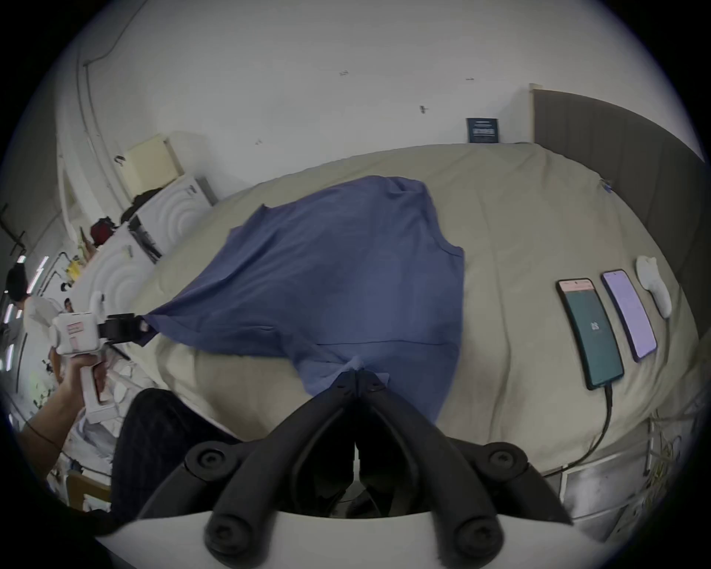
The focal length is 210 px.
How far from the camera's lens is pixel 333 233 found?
40.8cm

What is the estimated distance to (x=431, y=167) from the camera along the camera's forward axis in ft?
1.838

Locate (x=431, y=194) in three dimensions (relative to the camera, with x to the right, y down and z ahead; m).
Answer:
(0.178, -0.211, 0.442)

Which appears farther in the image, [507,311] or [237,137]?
[237,137]

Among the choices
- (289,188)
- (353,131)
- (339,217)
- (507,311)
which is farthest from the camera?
(353,131)

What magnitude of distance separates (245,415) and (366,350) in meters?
0.183

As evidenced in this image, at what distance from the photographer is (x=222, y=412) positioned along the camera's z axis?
0.724 ft

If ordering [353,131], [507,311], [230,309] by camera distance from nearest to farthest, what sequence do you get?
[507,311] < [230,309] < [353,131]

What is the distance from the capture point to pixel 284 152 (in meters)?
1.079

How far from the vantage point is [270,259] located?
16.20 inches

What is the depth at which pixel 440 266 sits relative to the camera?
29.3 centimetres

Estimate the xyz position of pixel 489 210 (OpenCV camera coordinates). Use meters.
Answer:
(0.271, -0.149, 0.353)

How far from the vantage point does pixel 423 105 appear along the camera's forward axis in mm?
757

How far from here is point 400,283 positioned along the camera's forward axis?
0.960 feet

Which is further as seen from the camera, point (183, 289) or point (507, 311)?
point (183, 289)

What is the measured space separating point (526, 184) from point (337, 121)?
967mm

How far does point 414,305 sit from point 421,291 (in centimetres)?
2.4

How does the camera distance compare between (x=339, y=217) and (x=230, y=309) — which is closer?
(x=230, y=309)

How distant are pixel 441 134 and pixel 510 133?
393 mm

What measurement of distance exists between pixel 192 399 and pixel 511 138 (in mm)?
1538

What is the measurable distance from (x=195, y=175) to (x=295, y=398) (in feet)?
6.300

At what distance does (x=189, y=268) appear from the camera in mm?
579

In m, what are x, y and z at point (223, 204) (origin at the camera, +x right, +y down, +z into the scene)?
(-0.838, -0.508, 1.100)
